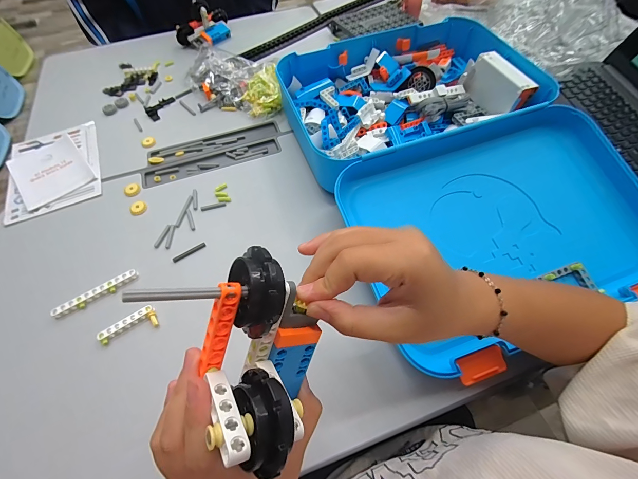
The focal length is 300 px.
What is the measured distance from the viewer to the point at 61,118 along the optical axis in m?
0.595

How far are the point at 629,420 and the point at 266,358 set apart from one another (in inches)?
10.52

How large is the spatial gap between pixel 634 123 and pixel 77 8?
1269 millimetres

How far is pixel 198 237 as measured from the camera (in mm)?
458

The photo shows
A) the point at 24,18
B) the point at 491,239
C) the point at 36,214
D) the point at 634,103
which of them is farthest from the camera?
the point at 24,18

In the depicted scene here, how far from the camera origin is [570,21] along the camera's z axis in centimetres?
63.2

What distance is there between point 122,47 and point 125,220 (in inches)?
20.60

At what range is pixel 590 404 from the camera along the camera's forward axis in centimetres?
24.6

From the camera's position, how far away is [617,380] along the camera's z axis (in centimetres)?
24.0

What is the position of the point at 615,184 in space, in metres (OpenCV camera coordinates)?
(0.428, -0.080, 0.441)

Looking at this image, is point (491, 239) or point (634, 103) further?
point (634, 103)

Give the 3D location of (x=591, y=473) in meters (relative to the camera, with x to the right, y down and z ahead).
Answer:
(0.179, 0.153, 0.200)

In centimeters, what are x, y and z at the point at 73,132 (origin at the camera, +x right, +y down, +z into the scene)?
(-46.1, -20.0, 57.2)

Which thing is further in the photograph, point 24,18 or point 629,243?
point 24,18

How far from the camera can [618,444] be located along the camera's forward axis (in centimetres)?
21.4

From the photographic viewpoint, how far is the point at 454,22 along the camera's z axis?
0.574m

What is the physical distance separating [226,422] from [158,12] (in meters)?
1.037

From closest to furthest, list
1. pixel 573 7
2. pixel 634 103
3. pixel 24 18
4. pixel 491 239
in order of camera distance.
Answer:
pixel 491 239
pixel 634 103
pixel 573 7
pixel 24 18

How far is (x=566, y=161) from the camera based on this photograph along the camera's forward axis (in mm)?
461

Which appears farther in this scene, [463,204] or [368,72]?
[368,72]

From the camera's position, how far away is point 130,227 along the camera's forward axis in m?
0.466

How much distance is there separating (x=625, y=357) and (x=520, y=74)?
1.494 feet

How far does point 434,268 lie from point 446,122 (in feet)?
1.531
